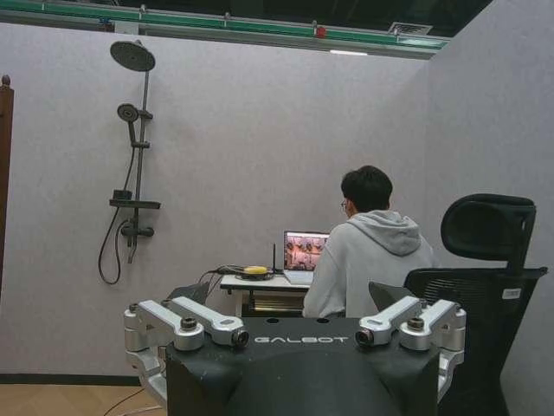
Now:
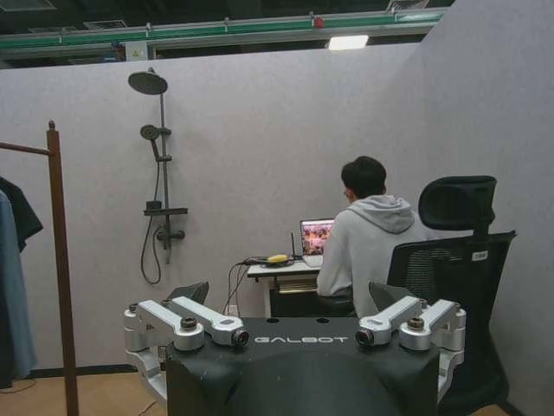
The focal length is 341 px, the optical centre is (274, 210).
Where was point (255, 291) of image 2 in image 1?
[226, 305]
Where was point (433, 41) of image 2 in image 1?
[442, 60]
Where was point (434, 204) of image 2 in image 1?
[460, 225]
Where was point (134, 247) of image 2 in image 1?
[93, 240]
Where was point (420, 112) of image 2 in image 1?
[421, 131]
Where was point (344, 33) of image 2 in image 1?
[344, 47]
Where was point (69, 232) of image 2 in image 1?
[18, 214]
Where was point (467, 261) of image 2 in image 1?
[492, 298]
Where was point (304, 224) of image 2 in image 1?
[288, 236]
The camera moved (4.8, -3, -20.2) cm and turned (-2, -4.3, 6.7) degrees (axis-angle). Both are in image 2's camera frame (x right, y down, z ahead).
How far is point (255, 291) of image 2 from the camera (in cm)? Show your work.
Same point in image 1: (226, 305)
Lens distortion: small
Without the rotation = (226, 305) rotated by (2, 4.3, -6.7) degrees = (263, 295)
Disparity in x = 263 - 255 = 8 px, too small to triangulate
Depth by eye: about 224.8 cm
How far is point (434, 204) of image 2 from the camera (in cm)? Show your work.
Same point in image 1: (460, 225)
Lens distortion: small
Without the rotation = (460, 225) rotated by (2, 4.3, -6.7) degrees = (494, 189)
Disparity in x = 494 - 434 = 60 px
Pixels from centre = 494 - 274 = 220 px
Depth = (focal length * move right - pixels from centre * move ahead) / disparity = (341 * 4.8 - 220 * (-20.2)) / 60 = (1636.8 - (-4444)) / 60 = 6080.8 / 60 = 101.3 cm
